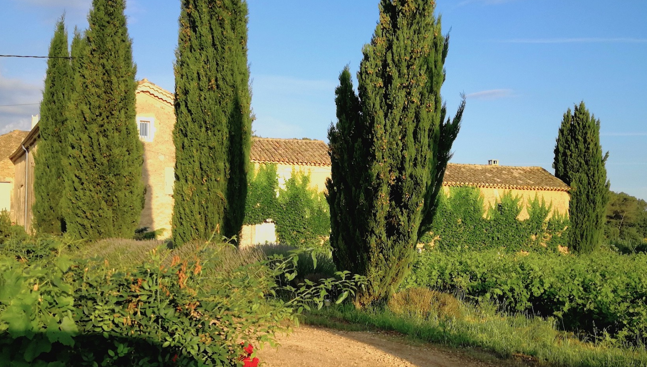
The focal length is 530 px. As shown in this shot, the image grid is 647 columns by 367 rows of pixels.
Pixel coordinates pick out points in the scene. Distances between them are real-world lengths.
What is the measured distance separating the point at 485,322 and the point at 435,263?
10.8ft

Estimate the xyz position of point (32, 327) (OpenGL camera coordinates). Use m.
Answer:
(-1.37, -0.68, -2.48)

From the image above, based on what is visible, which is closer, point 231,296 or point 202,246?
point 231,296

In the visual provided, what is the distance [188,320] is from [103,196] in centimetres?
1136

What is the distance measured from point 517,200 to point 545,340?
61.4 feet

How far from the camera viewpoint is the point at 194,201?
11.3m

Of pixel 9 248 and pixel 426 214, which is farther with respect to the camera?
pixel 426 214

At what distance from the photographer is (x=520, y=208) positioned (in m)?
24.1

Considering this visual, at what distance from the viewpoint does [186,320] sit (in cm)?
303

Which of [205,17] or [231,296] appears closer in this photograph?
[231,296]

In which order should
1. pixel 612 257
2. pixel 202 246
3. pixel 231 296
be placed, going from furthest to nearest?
1. pixel 612 257
2. pixel 202 246
3. pixel 231 296

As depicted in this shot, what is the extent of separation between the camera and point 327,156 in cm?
2270

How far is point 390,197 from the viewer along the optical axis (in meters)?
8.70

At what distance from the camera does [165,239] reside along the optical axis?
50.0ft

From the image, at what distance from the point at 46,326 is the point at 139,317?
0.49m

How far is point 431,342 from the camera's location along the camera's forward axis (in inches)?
251

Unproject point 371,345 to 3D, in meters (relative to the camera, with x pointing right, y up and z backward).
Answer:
(0.54, -1.80, -5.97)

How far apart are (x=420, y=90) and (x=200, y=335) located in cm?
657

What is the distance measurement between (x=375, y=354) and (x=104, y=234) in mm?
9859

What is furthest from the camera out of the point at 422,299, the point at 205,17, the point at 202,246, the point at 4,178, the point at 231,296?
the point at 4,178

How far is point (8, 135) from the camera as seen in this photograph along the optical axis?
3534cm

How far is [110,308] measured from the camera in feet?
9.38

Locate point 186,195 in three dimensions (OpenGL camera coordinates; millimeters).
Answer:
(-2946, -264, -11410)
